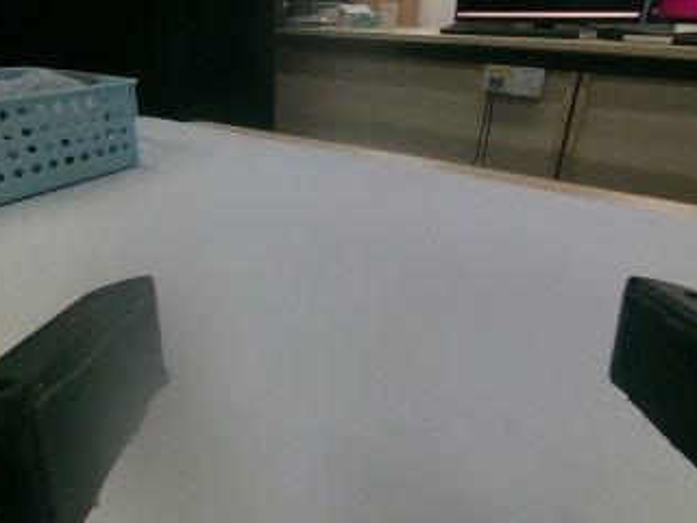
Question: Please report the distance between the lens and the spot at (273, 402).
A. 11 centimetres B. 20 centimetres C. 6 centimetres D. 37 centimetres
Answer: B

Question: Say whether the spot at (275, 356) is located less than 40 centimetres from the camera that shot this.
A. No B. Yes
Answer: B

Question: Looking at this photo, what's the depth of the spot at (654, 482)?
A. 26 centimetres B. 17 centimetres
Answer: B

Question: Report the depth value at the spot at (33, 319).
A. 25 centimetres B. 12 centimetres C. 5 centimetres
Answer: A

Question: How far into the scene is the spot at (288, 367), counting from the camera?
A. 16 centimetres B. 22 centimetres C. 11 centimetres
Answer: B

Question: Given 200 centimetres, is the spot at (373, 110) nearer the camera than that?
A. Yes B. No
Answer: A

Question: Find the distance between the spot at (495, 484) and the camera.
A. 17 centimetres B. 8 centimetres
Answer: A

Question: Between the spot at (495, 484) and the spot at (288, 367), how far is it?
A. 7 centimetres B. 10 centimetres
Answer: B

